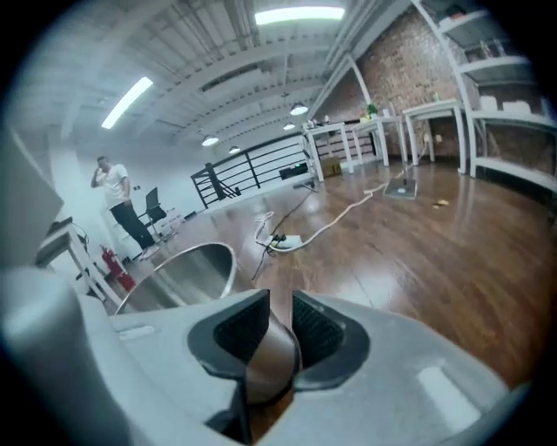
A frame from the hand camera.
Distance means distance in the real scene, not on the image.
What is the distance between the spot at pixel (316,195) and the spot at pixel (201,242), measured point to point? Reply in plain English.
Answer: The segment joining the spot at pixel (316,195) and the spot at pixel (201,242) has a length of 122.1 cm.
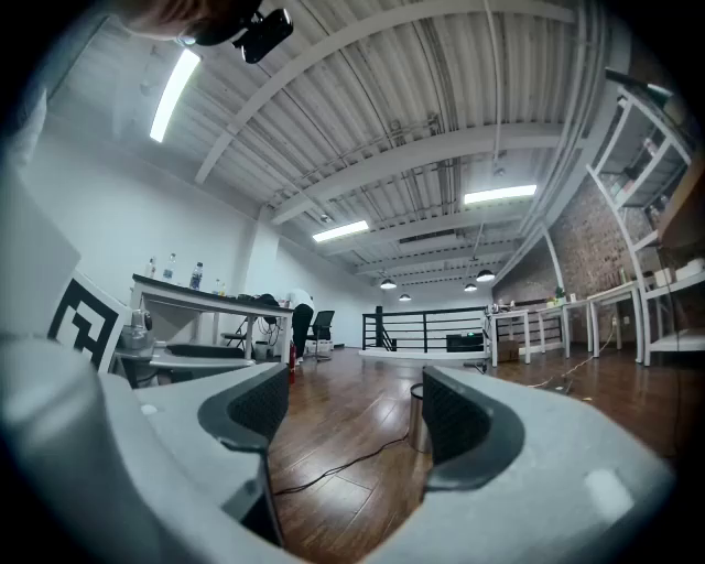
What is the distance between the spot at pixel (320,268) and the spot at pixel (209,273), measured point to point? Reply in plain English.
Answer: The segment joining the spot at pixel (320,268) and the spot at pixel (209,273) has a length of 278.0 cm.
